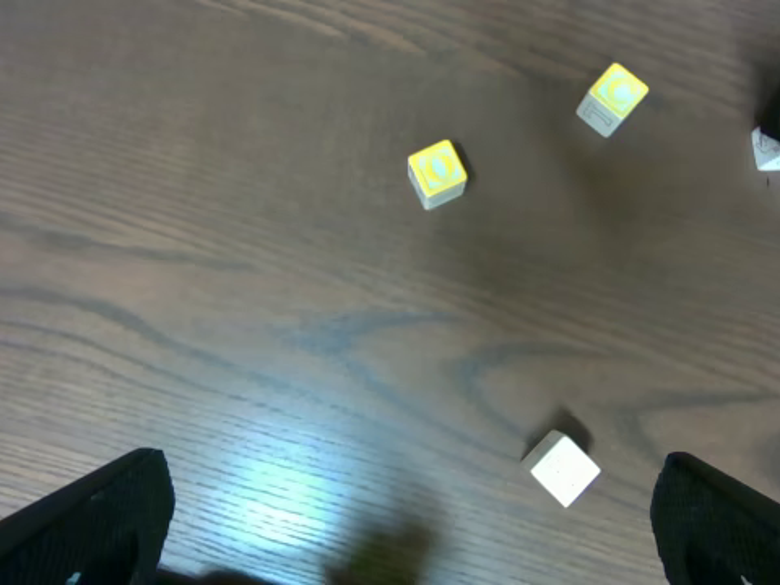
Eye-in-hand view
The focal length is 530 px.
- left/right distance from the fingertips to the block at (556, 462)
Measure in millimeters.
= right by 88
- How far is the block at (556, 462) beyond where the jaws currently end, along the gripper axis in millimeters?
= 165
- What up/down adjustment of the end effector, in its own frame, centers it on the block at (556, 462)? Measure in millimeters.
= down by 154
